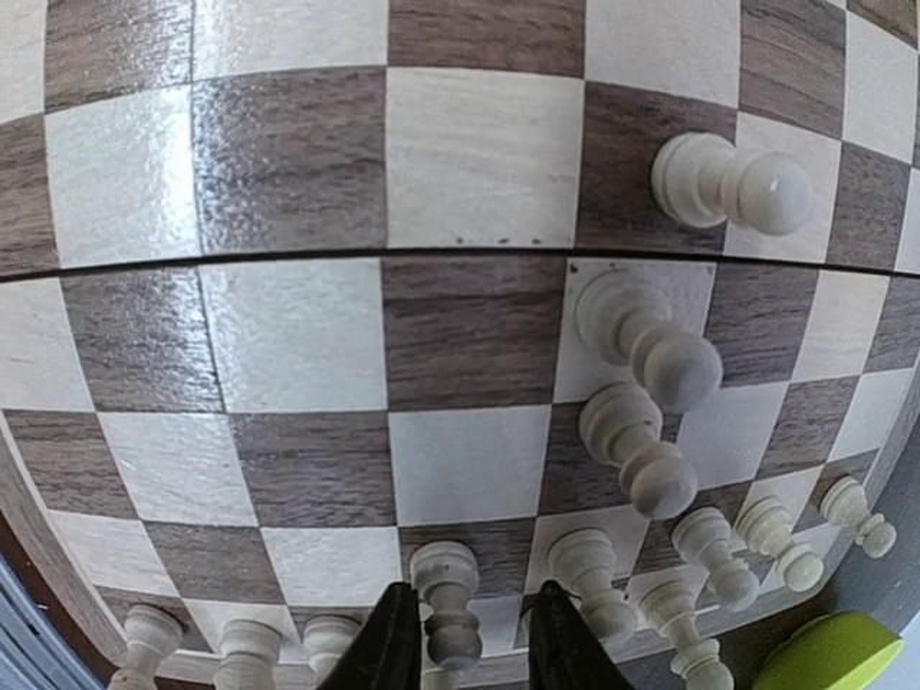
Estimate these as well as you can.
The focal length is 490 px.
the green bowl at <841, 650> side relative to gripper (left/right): right
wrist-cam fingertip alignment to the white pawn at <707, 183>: right: 0.03 m, up: 0.08 m
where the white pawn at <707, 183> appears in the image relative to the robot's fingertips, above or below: above
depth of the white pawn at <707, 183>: 0.06 m
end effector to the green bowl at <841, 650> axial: 0.03 m
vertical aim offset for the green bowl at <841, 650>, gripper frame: down: 0.14 m
